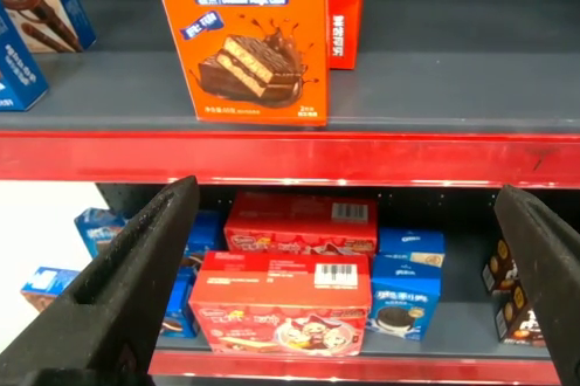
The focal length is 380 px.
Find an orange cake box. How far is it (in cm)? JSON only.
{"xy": [250, 42], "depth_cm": 25.3}
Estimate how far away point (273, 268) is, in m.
0.534
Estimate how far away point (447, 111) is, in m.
0.305
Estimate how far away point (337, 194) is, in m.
0.646
